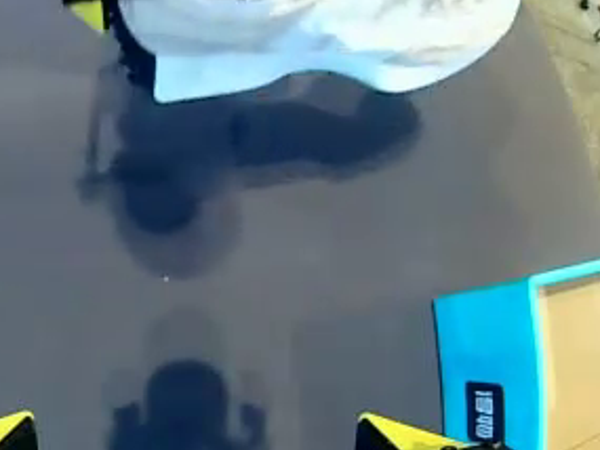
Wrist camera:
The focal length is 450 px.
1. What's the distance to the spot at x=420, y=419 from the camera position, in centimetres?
around 38.9 cm
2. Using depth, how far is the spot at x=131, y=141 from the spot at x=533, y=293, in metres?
around 0.361 m
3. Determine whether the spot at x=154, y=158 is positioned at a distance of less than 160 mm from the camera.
no
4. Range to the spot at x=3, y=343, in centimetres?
around 31.1 cm
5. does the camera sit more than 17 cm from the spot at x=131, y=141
yes
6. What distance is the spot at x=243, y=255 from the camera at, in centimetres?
around 38.4 cm
